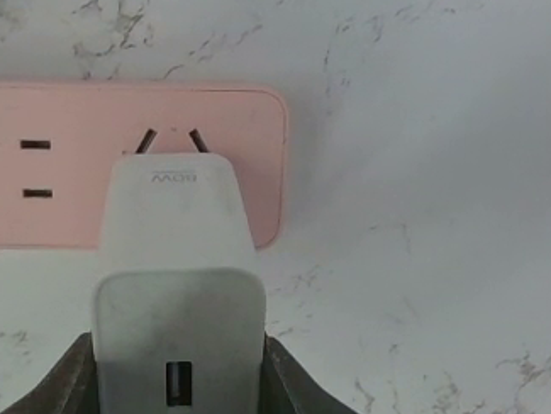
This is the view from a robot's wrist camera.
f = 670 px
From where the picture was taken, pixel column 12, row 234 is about 16.8 cm away.
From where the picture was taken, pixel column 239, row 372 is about 12.8 cm away.
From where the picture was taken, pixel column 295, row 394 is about 10.9 cm away.
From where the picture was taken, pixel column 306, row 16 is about 19.4 cm away.
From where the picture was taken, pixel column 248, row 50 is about 19.4 cm away.
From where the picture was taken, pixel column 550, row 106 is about 21.1 cm away.
